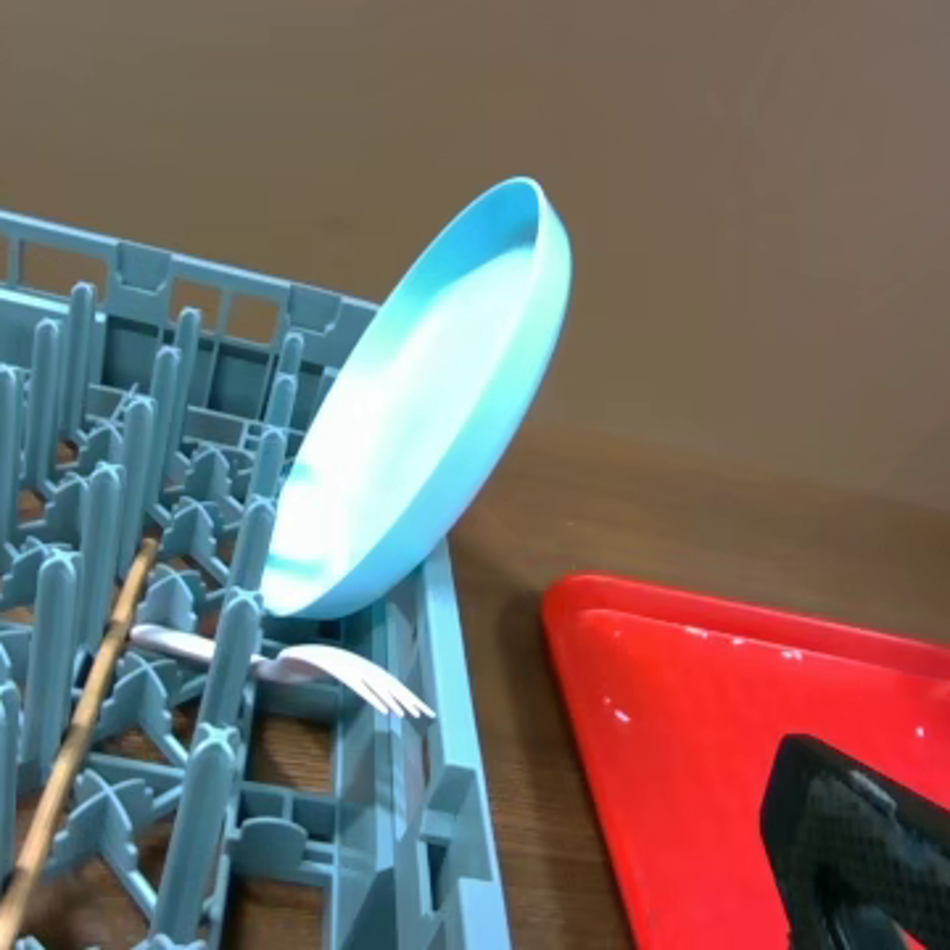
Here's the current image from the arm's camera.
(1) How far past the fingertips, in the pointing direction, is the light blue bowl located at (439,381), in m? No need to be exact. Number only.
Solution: 0.26
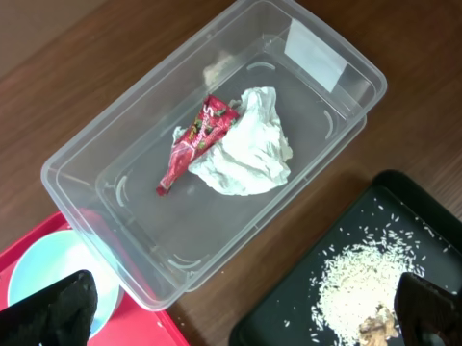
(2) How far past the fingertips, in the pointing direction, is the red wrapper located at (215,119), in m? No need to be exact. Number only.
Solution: 0.30
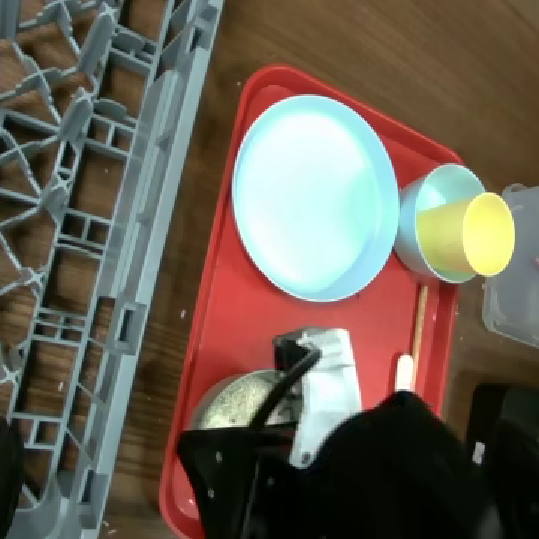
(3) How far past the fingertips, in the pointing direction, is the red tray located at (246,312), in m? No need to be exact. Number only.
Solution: 0.29
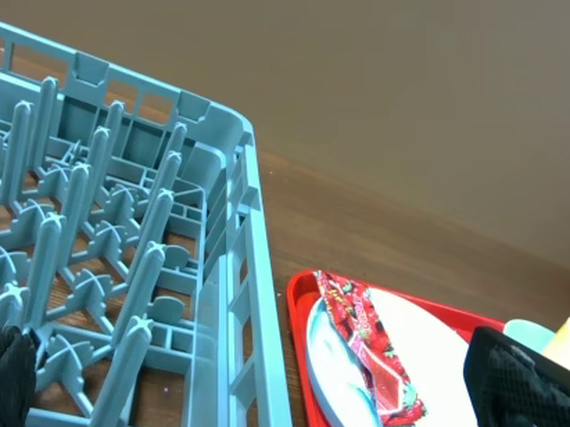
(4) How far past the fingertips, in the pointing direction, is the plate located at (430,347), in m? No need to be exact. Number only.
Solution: 0.20
